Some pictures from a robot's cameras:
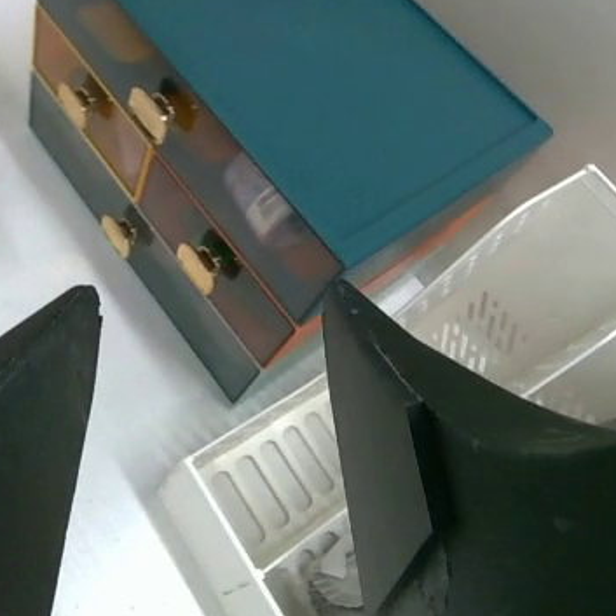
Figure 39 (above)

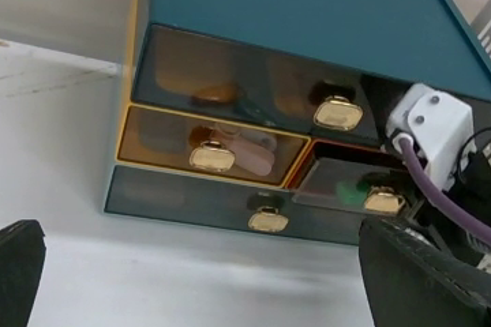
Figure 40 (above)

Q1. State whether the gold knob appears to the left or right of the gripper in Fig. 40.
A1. right

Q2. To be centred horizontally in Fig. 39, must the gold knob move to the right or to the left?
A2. right

